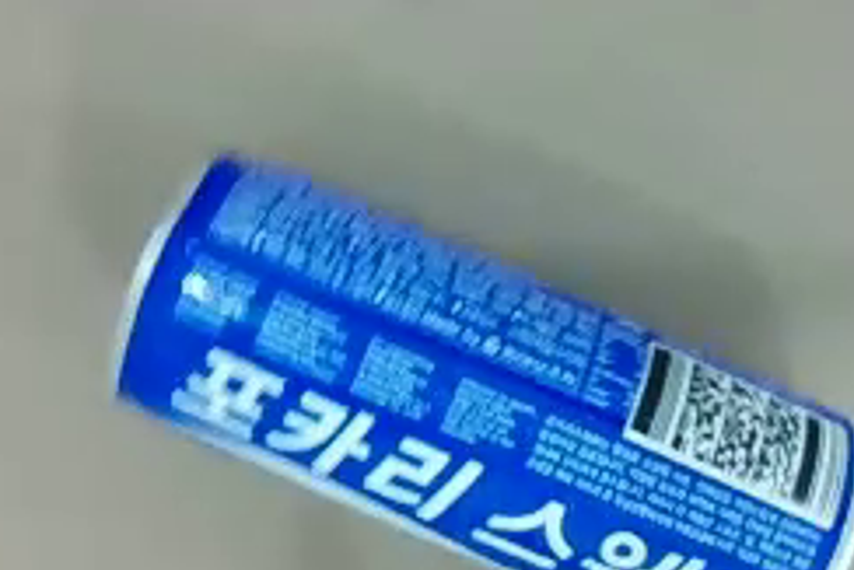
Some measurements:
gripper opening for the drink can: 1.8 inches
